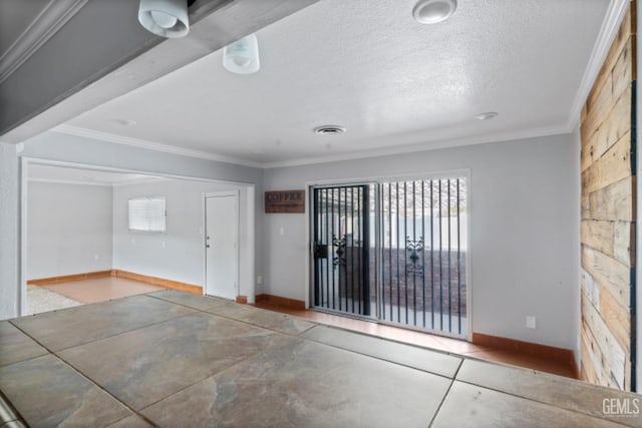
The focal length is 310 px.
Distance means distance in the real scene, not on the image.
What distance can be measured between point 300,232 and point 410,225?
169 centimetres

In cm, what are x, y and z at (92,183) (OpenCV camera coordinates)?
(-543, -72, 743)

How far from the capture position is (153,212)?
22.1 feet

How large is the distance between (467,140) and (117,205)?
311 inches

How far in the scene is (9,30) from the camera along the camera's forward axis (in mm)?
1602

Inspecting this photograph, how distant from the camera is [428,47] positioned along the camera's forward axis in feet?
5.49

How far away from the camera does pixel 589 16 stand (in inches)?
55.6

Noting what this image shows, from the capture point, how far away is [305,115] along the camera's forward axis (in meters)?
2.77

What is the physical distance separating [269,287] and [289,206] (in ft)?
4.57

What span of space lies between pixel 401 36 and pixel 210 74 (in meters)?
1.18

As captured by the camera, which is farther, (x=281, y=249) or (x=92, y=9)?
(x=281, y=249)

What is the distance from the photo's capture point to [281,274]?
504 centimetres

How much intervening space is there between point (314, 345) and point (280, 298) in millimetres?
4339

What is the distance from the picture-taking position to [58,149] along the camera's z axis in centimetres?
295

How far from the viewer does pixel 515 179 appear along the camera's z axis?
10.8 feet

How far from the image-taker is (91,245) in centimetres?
744

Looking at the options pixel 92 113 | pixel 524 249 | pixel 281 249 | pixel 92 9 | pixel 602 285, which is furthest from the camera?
pixel 281 249

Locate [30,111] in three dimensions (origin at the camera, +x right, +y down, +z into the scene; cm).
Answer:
(-155, -55, 167)

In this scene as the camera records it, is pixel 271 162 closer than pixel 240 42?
No

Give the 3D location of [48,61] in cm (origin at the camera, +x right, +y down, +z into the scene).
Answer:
(-134, -75, 154)

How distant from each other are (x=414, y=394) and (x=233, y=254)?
5.04 metres

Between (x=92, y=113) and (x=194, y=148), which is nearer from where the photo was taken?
(x=92, y=113)

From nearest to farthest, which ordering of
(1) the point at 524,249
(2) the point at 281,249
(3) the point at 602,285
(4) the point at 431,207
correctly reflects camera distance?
(3) the point at 602,285, (1) the point at 524,249, (4) the point at 431,207, (2) the point at 281,249
